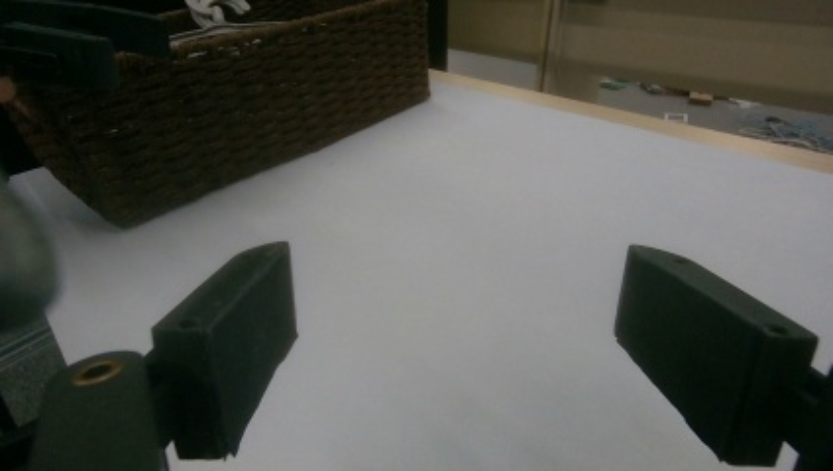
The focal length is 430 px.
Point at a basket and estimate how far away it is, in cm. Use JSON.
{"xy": [258, 93], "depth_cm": 37.4}
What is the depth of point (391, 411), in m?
0.20
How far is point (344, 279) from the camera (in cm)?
28.1
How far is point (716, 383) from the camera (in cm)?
7.1
